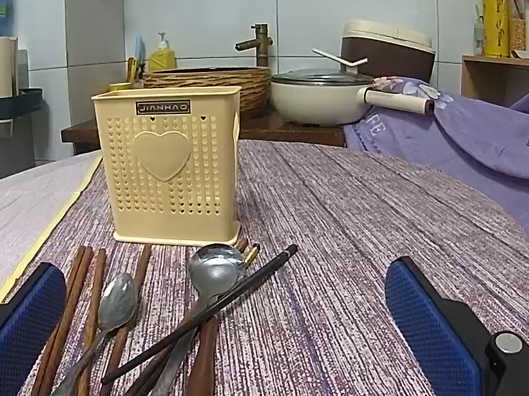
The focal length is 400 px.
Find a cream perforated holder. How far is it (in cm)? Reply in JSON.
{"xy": [167, 166], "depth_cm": 37.6}
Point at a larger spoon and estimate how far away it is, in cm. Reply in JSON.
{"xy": [212, 272], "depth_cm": 30.1}
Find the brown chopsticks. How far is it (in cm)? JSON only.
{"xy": [91, 328], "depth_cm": 25.4}
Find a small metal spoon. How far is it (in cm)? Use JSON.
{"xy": [116, 305], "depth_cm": 26.9}
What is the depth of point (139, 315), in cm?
27.9
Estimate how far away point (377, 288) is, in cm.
29.8
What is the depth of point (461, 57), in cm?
124.6
